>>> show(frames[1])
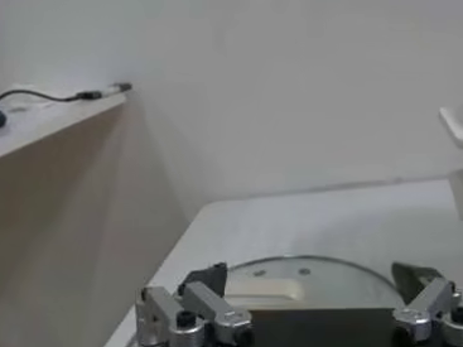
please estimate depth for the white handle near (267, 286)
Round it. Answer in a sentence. The distance from the camera to the white handle near (267, 286) is 15 inches.
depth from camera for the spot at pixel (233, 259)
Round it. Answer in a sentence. The camera is separated from the spot at pixel (233, 259) by 21 inches.
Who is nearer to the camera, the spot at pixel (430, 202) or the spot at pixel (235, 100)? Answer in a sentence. Between the spot at pixel (430, 202) and the spot at pixel (235, 100), the one more in the foreground is the spot at pixel (430, 202).
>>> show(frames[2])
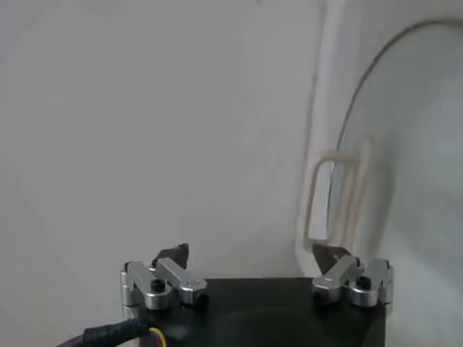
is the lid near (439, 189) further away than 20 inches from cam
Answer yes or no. No
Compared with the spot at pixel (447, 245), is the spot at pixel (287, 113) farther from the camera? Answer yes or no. Yes
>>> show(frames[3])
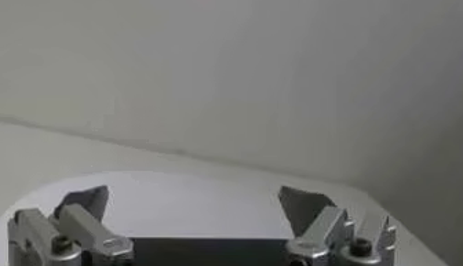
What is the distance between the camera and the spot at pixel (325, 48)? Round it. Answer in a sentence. Measured from the camera, the spot at pixel (325, 48) is 26 inches away.
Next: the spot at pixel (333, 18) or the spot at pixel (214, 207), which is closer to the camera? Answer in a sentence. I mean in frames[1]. Measured from the camera, the closer of the spot at pixel (333, 18) and the spot at pixel (214, 207) is the spot at pixel (333, 18).
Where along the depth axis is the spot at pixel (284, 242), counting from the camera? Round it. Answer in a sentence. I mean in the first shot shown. Seen from the camera, the spot at pixel (284, 242) lies at a depth of 22 inches.
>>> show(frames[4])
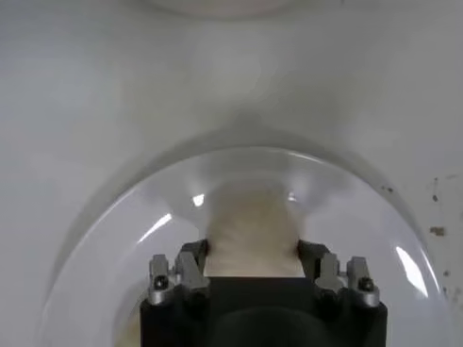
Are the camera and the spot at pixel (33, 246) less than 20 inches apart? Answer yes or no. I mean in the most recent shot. Yes
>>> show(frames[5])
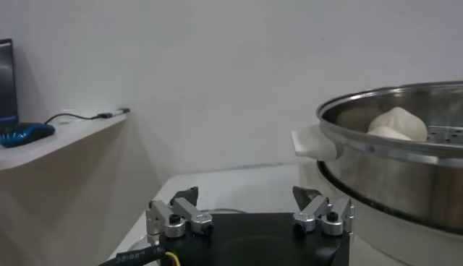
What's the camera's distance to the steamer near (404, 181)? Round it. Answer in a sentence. Relative to the camera, the steamer near (404, 181) sits at a depth of 8 inches.
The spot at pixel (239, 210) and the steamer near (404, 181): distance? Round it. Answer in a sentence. As the crow flies, the spot at pixel (239, 210) to the steamer near (404, 181) is 14 inches.
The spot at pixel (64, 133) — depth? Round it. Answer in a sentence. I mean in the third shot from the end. The distance between the lens and the spot at pixel (64, 133) is 25 inches.
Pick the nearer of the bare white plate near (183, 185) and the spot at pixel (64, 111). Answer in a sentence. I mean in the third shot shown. Between the bare white plate near (183, 185) and the spot at pixel (64, 111), the one that comes first in depth is the bare white plate near (183, 185).
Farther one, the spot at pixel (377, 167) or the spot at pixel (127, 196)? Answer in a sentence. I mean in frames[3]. Seen from the camera, of the spot at pixel (377, 167) and the spot at pixel (127, 196) the further one is the spot at pixel (377, 167).
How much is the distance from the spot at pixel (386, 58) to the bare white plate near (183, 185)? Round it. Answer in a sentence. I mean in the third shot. From the spot at pixel (386, 58) to the bare white plate near (183, 185) it is 15 inches.
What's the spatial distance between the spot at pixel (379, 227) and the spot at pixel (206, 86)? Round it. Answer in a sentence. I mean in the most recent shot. A string stretched from the spot at pixel (379, 227) to the spot at pixel (206, 86) would measure 21 inches.
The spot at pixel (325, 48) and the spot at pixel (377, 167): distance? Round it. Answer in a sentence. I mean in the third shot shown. The distance of the spot at pixel (325, 48) from the spot at pixel (377, 167) is about 8 inches.
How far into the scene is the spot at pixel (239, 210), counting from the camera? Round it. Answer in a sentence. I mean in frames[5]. The distance between the camera and the spot at pixel (239, 210) comes out to 20 inches.
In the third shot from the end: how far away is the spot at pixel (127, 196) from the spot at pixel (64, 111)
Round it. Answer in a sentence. From the spot at pixel (64, 111) to the spot at pixel (127, 196) it is 10 inches.
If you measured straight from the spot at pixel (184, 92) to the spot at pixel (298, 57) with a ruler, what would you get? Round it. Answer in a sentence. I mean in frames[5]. Measured in 3D, the distance from the spot at pixel (184, 92) to the spot at pixel (298, 57) is 12 inches.
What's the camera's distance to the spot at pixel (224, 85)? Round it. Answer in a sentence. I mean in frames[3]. The distance between the camera and the spot at pixel (224, 85) comes out to 25 inches.
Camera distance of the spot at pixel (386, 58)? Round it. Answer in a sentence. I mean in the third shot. In camera coordinates, the spot at pixel (386, 58) has a depth of 26 inches.
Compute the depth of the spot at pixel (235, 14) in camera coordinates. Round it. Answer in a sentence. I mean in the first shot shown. The spot at pixel (235, 14) is at a depth of 25 inches.
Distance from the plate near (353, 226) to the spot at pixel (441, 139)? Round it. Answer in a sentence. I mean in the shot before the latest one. The spot at pixel (441, 139) and the plate near (353, 226) are 5 inches apart.
